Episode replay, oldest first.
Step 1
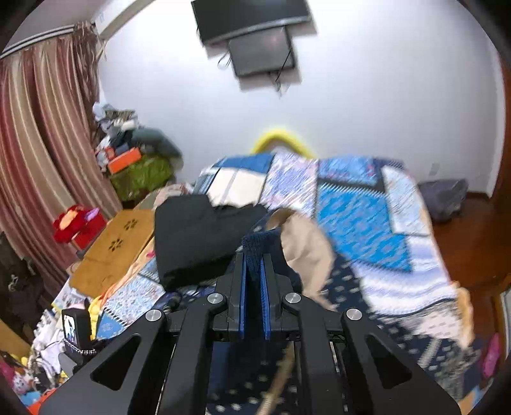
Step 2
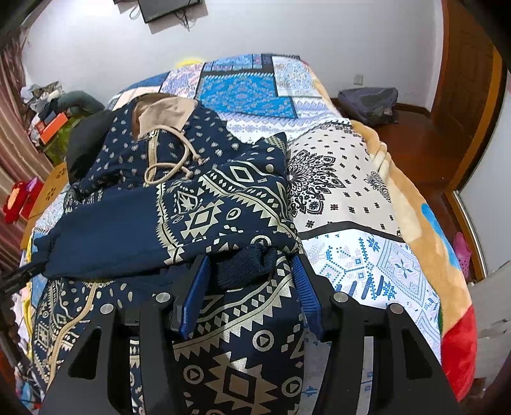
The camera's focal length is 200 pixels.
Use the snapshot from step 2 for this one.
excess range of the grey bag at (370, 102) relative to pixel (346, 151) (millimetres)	761
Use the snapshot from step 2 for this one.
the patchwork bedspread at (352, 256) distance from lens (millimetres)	112
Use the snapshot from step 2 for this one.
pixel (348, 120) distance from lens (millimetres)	271
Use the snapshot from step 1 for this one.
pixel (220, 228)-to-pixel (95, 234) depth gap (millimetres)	529
